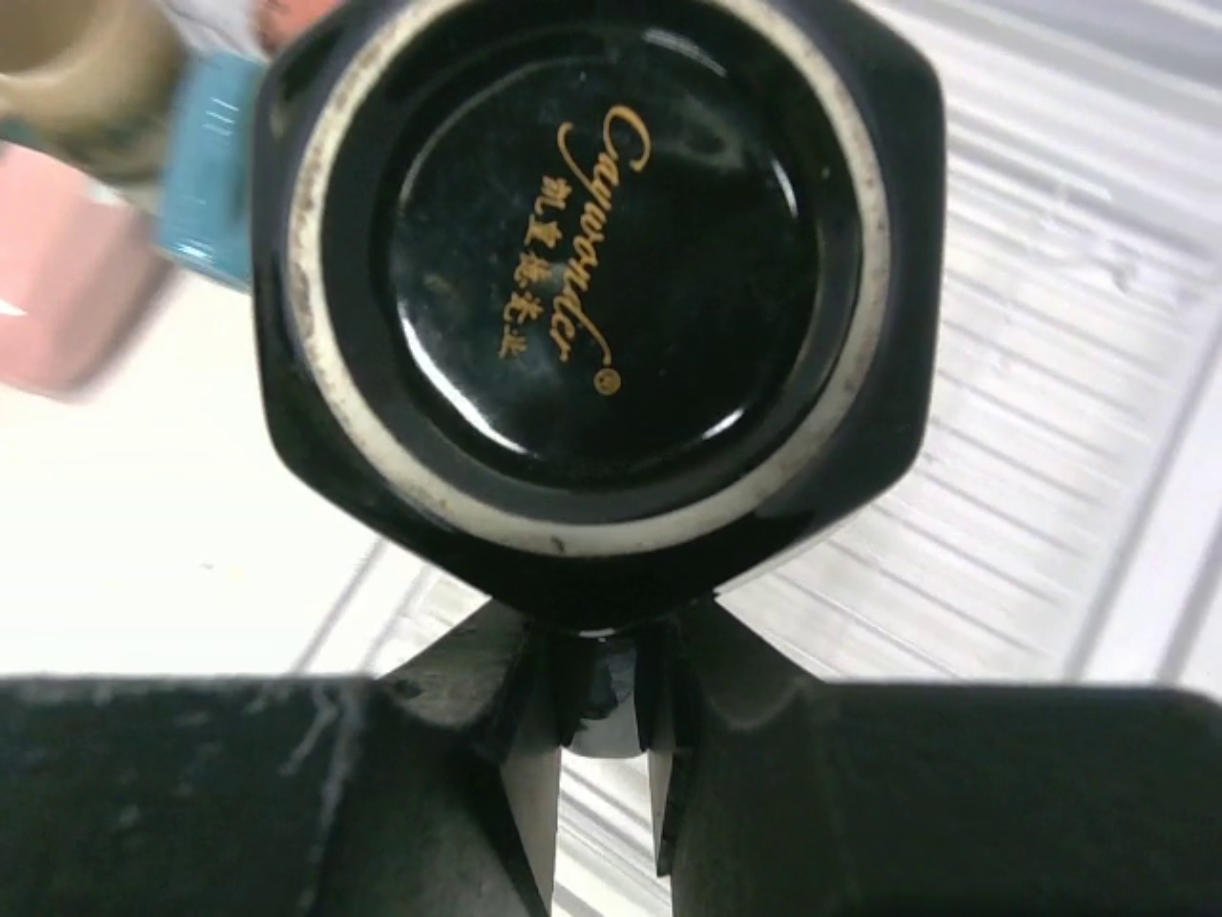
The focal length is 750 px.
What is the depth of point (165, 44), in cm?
40.6
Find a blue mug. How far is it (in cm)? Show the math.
Pixel: (205, 195)
Edges: (203, 274), (215, 54)
Apparent size = √((215 - 203)² + (274 - 54)²) = 220 px
True size ≈ 10.8 cm
Distance from the camera = focal length × true size / apparent size = 750 × 10.8 / 220 = 36.8 cm
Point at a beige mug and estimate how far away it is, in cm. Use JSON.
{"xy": [90, 67], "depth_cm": 37.6}
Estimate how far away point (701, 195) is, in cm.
5.8
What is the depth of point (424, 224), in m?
0.061
